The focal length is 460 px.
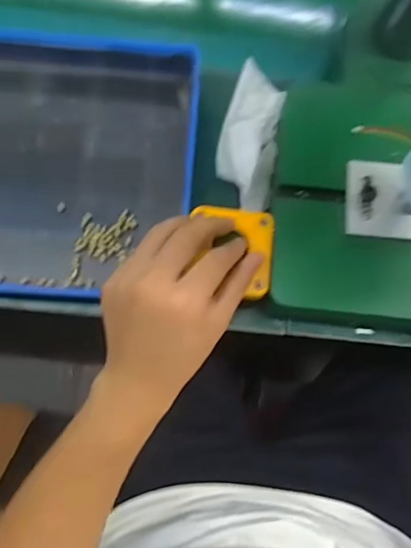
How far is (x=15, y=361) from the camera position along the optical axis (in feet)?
4.172

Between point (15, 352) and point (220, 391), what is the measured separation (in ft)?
2.827

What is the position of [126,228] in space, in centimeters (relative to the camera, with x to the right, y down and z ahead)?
(-7.1, -4.1, 41.9)

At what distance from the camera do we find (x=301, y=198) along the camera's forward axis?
38.0 centimetres

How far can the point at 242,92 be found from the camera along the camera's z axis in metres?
0.452

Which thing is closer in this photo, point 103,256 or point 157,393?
point 157,393

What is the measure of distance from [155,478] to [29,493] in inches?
9.18

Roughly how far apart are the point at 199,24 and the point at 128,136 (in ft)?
0.544

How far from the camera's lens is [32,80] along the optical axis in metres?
0.448

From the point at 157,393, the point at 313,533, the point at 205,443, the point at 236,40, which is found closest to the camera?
the point at 157,393

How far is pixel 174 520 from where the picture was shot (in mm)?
452

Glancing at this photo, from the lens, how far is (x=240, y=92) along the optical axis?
1.481ft

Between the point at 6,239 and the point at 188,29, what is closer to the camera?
the point at 6,239

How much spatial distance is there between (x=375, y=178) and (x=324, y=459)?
39.4 cm

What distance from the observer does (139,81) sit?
0.449 meters

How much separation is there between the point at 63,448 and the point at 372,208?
0.988 ft

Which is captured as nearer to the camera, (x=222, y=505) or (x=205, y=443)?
(x=222, y=505)

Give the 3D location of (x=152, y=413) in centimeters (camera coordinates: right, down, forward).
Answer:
(-3.9, 10.2, 34.3)

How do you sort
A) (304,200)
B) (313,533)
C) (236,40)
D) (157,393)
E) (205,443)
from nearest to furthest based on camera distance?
(157,393) → (304,200) → (313,533) → (236,40) → (205,443)

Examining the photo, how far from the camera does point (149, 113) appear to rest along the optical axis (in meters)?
0.442

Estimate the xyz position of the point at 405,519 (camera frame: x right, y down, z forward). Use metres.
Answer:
(0.248, 0.304, 0.569)

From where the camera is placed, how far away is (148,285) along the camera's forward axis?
0.297 meters

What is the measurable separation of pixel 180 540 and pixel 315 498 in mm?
152
